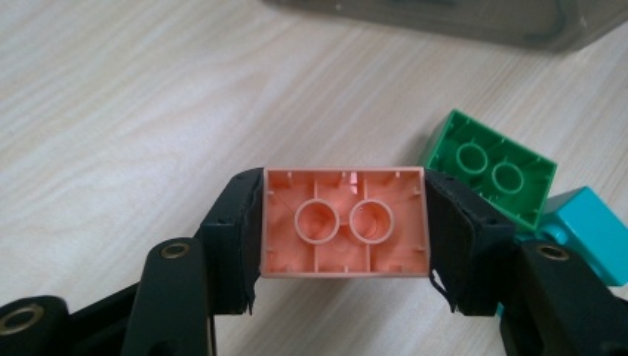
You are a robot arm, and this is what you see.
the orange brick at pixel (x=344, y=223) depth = 9.2 cm
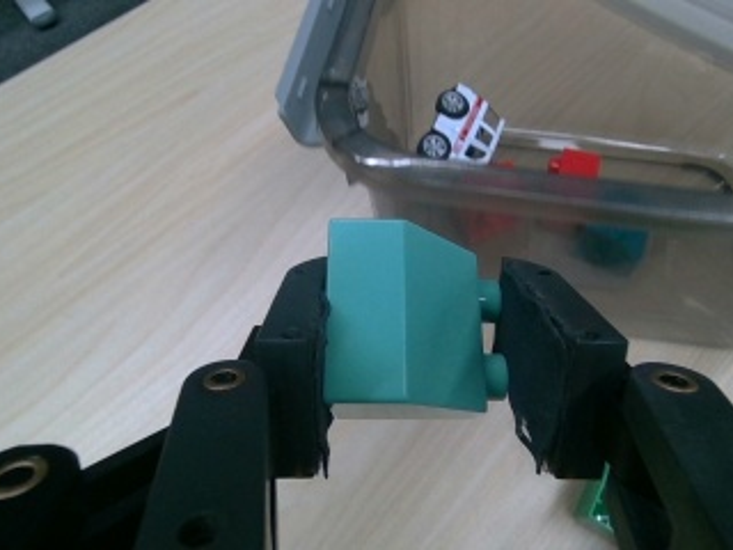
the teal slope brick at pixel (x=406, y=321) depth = 8.6 cm
